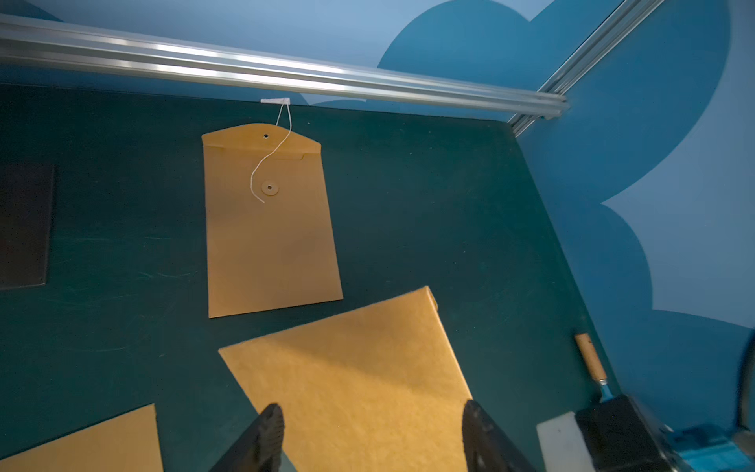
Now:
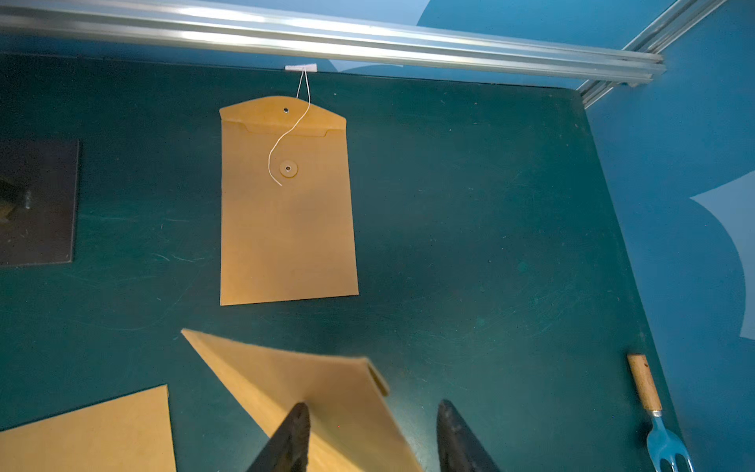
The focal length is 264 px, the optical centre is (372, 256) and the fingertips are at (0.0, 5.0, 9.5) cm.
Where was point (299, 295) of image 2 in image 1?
[288, 303]
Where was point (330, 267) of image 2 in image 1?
[316, 275]
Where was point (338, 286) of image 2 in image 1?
[324, 292]
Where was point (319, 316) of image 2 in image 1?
[306, 322]
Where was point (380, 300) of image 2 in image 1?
[363, 303]
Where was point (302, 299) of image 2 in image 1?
[291, 306]
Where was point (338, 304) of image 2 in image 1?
[324, 309]
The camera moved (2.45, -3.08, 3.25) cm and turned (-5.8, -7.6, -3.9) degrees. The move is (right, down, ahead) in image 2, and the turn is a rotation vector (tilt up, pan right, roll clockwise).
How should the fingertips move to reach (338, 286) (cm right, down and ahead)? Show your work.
In image 1: (324, 292)
Lens distortion: small
With the camera's turn undone = (324, 292) rotated by (5.8, 7.6, 3.9) degrees = (358, 263)
Shift in y = 263 - 286 = -23 px
Pixels from centre = 263 - 256 = 7 px
Depth = (focal length * move down - pixels from centre * move ahead) / shift = (264 * (-3.08) - 7 * 3.25) / (-23) = (-813.12 - 22.75) / (-23) = -835.87 / (-23) = 36.3 cm
Right of the camera ≈ -4.6 cm
Down from the camera ≈ 3.9 cm
Offset = (right, down, depth) - fingertips = (-4.6, 3.9, 36.3) - (0.0, 5.0, 9.5) = (-4.6, -1.1, 26.8) cm
Between the fingers? no
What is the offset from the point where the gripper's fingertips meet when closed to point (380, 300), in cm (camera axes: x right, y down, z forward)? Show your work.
In image 1: (363, 303)
Lens distortion: small
With the camera's turn undone = (363, 303) rotated by (5.8, 7.6, 3.9) degrees = (396, 276)
Shift in y = 276 - 300 = -24 px
Pixels from centre = 276 - 256 = 20 px
Depth = (focal length * move down - pixels from centre * move ahead) / shift = (264 * (-3.08) - 20 * 3.25) / (-24) = (-813.12 - 65) / (-24) = -878.12 / (-24) = 36.6 cm
Right of the camera ≈ 1.1 cm
Down from the camera ≈ 5.7 cm
Offset = (right, down, depth) - fingertips = (1.1, 5.7, 36.6) - (0.0, 5.0, 9.5) = (1.1, 0.7, 27.1) cm
Between the fingers? no
